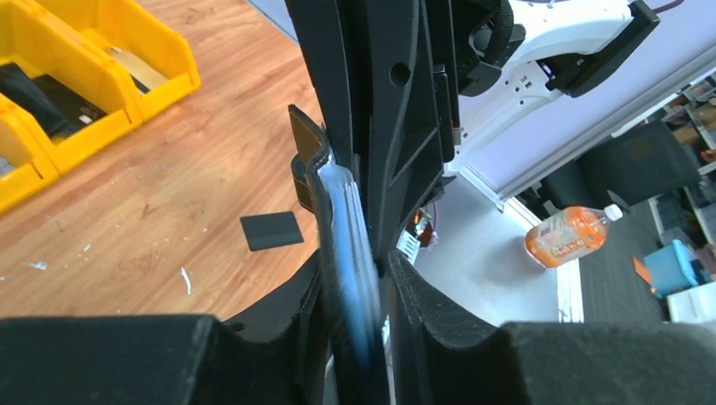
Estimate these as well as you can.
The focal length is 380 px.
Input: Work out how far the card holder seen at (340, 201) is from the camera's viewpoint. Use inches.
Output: About 4.3 in.
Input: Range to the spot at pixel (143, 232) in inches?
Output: It's about 17.5 in away.
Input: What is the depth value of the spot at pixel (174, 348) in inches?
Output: The spot at pixel (174, 348) sits about 1.3 in away.
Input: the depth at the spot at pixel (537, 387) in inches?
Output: The spot at pixel (537, 387) sits about 1.2 in away.
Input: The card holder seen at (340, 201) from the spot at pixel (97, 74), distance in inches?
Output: 18.8 in
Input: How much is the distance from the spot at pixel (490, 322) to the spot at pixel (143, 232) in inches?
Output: It's about 22.9 in.
